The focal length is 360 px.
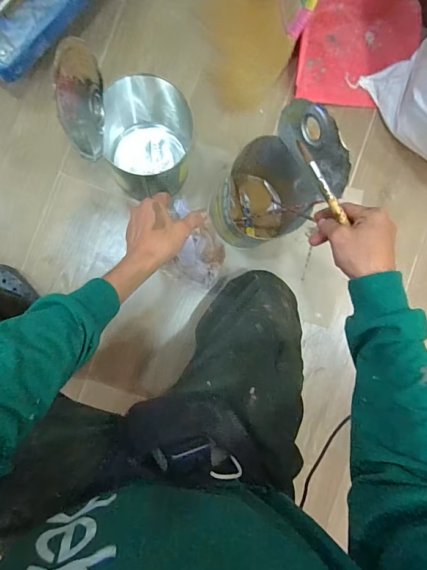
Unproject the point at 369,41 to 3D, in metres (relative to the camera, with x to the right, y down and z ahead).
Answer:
(0.353, -0.552, 0.835)

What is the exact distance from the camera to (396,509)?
1.138 ft

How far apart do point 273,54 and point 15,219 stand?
67.6 centimetres

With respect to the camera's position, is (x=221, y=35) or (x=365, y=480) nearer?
(x=365, y=480)

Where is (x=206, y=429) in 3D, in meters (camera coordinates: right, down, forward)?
(-0.010, 0.188, 0.478)

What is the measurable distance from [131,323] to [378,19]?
85.5 cm

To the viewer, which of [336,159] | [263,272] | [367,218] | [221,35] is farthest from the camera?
[221,35]

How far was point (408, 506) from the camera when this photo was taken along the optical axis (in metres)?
0.343

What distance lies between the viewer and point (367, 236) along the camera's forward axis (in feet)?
1.354

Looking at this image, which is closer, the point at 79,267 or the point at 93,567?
the point at 93,567

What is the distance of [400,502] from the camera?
348 mm

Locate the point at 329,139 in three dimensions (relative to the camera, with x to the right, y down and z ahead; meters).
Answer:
(0.157, -0.198, 0.499)

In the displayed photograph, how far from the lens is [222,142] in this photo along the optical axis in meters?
0.816

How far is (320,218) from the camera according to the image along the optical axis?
18.90 inches

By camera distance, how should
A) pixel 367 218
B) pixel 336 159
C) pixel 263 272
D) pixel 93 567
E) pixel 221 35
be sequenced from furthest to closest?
pixel 221 35 → pixel 263 272 → pixel 336 159 → pixel 367 218 → pixel 93 567

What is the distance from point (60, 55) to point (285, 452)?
61.1cm

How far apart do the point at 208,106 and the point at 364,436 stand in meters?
0.709

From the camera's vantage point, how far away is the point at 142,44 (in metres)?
0.783

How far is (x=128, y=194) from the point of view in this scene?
0.764 m

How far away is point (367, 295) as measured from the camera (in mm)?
410

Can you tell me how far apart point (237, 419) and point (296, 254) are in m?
0.428

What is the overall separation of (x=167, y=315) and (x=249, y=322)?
22.1 centimetres

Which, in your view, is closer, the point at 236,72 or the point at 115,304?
the point at 115,304
